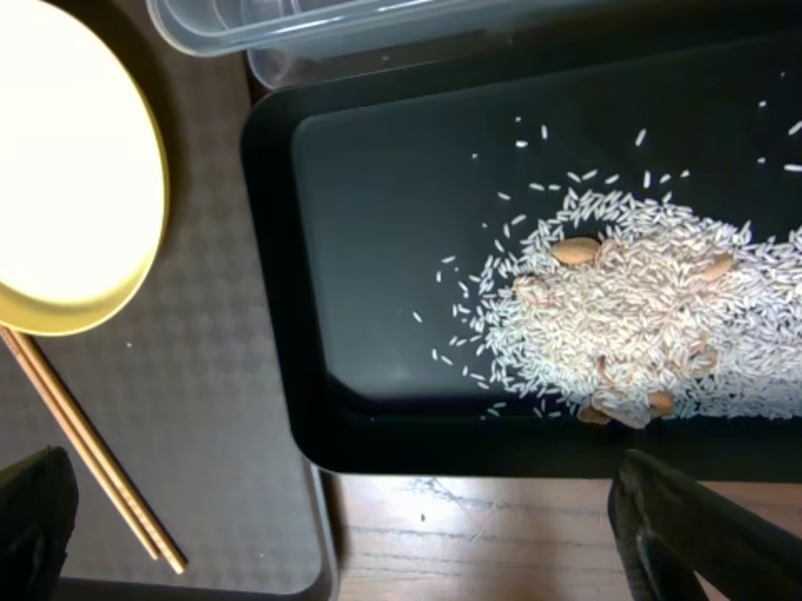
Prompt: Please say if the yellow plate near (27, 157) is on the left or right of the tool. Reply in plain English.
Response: The yellow plate near (27, 157) lies to the gripper's left.

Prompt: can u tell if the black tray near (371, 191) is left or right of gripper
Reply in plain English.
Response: Relative to the gripper, the black tray near (371, 191) is on the right.

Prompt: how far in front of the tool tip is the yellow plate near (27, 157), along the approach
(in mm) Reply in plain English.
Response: In the gripper's forward direction, the gap from the tips to the yellow plate near (27, 157) measures 249 mm.

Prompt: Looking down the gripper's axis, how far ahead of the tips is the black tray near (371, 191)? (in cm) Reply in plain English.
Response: Along where the gripper points, the separation between its tips and the black tray near (371, 191) is 20 cm.

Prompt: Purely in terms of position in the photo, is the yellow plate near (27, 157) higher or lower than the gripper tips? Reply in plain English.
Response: The yellow plate near (27, 157) is higher in the photo.

